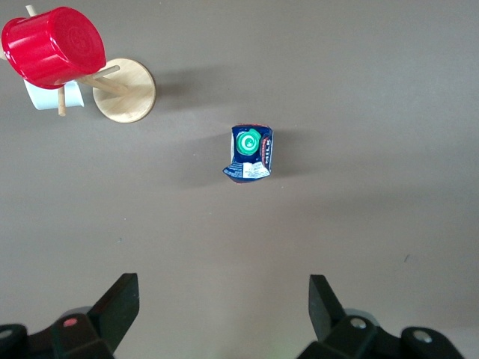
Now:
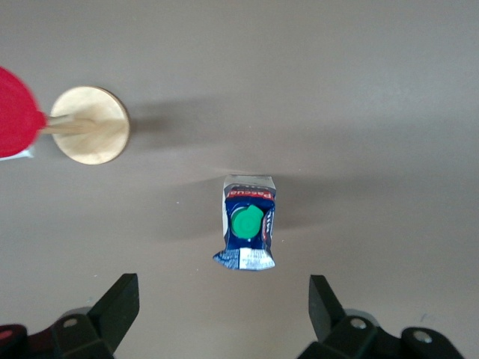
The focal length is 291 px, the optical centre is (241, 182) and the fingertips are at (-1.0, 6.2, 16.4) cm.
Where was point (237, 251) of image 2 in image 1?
[241, 165]
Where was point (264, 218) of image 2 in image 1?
[261, 139]
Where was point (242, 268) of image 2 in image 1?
[244, 178]
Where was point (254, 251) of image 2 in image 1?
[254, 165]
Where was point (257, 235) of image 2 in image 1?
[256, 153]
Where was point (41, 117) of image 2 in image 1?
[103, 55]
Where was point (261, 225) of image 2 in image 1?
[259, 145]
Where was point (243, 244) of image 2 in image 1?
[246, 159]
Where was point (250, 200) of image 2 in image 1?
[251, 127]
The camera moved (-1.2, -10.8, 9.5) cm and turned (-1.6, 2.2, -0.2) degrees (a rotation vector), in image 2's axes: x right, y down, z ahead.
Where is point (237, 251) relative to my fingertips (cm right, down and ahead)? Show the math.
Same point in image 1: (241, 165)
Lens distortion: small
With the camera's turn undone = (241, 165) rotated by (1.6, -2.2, 0.2) degrees = (230, 157)
Parallax in y = 157 - 251 = -94 px
Pixels from centre = 157 - 182 = -25 px
Depth = (focal length * move down - pixels from centre * move ahead) / parallax = (291 * (-10.8) - (-25) * 9.5) / (-94) = (-3142.8 - (-237.5)) / (-94) = -2905.3 / (-94) = 30.9 cm
Right of the camera = (x - centre x) * depth / focal length = (237 - 241) * 30.9 / 291 = -0.4 cm
Down from the camera = (y - centre y) * depth / focal length = (251 - 182) * 30.9 / 291 = 7.3 cm
From the fingertips = (right, down, depth) - fingertips = (-0.4, 7.3, 30.9) - (-1.0, 6.2, 16.4) = (0.6, 1.1, 14.5) cm
Between the fingers? no
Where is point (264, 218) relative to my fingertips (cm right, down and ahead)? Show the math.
Same point in image 1: (261, 139)
Lens distortion: small
With the camera's turn undone = (261, 139) rotated by (1.6, -2.2, 0.2) degrees = (250, 131)
Parallax in y = 131 - 218 = -87 px
Pixels from centre = 131 - 182 = -51 px
Depth = (focal length * move down - pixels from centre * move ahead) / parallax = (291 * (-10.8) - (-51) * 9.5) / (-87) = (-3142.8 - (-484.5)) / (-87) = -2658.3 / (-87) = 30.6 cm
Right of the camera = (x - centre x) * depth / focal length = (264 - 241) * 30.6 / 291 = 2.4 cm
Down from the camera = (y - centre y) * depth / focal length = (218 - 182) * 30.6 / 291 = 3.8 cm
From the fingertips = (right, down, depth) - fingertips = (2.4, 3.8, 30.6) - (-1.0, 6.2, 16.4) = (3.4, -2.4, 14.2) cm
Between the fingers? no
